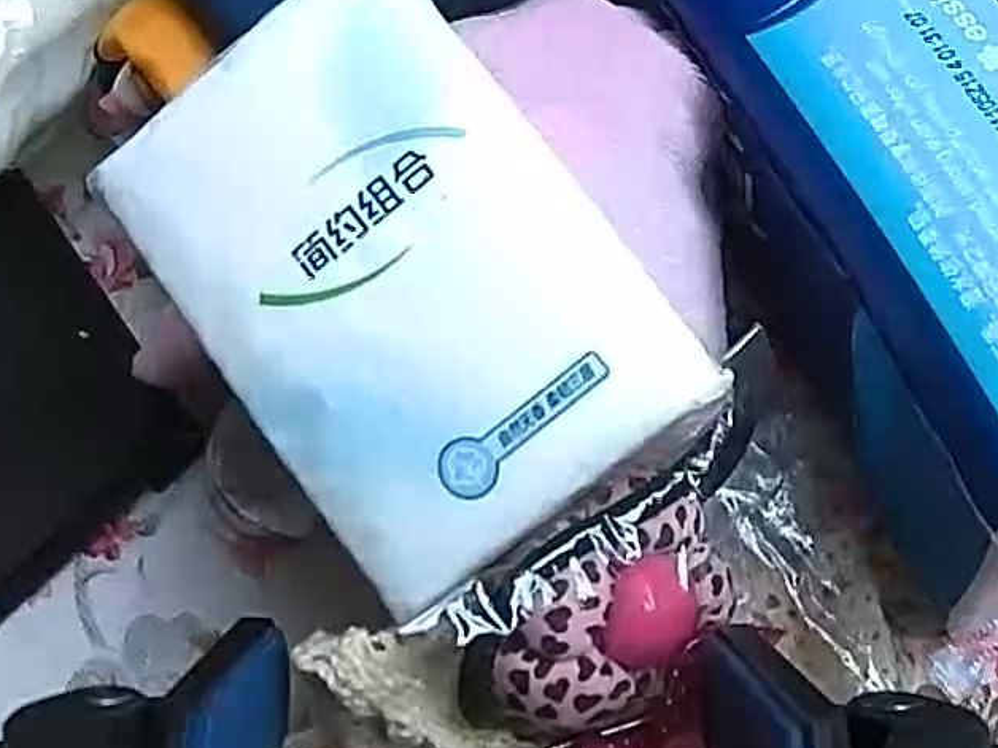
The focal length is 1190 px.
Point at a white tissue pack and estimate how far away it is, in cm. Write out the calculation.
Position in the image: (404, 264)
Edges: (246, 407), (562, 162)
Size in the image = sqrt((562 - 246)**2 + (407 - 162)**2) = 400 px
Actual size ~ 5.0 cm
Depth = focal length * actual size / size in the image = 1190 * 5.0 / 400 = 14.9 cm
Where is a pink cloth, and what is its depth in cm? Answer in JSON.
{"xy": [626, 137], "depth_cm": 17.7}
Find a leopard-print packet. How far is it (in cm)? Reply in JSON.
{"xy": [591, 593], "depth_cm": 14.2}
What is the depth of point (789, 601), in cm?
18.7
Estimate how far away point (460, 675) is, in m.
0.14
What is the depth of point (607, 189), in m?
0.17
